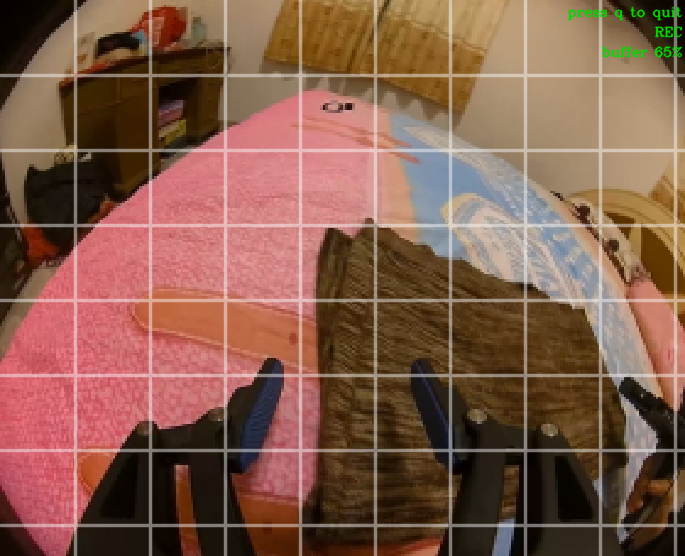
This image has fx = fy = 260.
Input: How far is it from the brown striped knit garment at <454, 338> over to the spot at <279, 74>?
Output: roughly 221.8 centimetres
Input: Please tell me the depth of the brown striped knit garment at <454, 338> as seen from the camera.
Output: 20.6 centimetres or so.
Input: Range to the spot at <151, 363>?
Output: Roughly 12.7 centimetres.
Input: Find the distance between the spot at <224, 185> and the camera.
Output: I'd estimate 26.6 centimetres.
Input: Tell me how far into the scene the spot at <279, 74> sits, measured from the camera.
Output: 146.6 centimetres or so.
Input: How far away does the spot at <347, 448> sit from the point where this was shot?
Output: The spot at <347, 448> sits about 13.1 centimetres away.
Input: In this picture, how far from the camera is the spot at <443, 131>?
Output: About 99.5 centimetres from the camera.
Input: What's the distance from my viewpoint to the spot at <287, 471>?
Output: It's roughly 11.9 centimetres from the lens.
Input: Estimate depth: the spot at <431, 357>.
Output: That's 18.7 centimetres.
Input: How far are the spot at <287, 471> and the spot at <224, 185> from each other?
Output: Looks like 28.7 centimetres.
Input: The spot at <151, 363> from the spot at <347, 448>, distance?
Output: 12.7 centimetres
